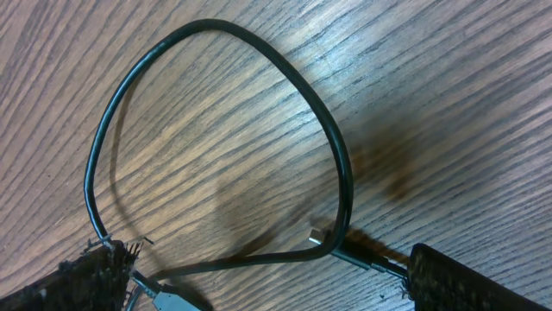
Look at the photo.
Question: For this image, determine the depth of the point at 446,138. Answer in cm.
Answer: about 11.5 centimeters

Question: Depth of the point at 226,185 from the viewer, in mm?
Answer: about 149 millimeters

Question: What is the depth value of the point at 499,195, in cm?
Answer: about 11.2 centimeters

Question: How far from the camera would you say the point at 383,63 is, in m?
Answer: about 0.118 meters

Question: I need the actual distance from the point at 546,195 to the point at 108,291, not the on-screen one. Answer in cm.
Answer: about 15.8 centimeters

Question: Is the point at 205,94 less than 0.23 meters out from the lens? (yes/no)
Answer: yes

